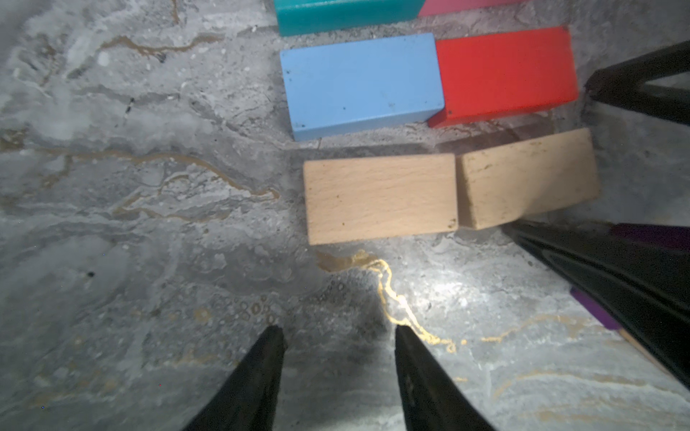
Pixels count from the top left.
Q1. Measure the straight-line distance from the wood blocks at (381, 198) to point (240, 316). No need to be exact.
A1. approximately 7 cm

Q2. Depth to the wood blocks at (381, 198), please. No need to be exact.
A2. approximately 9 cm

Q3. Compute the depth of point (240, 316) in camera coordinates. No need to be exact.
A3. approximately 10 cm

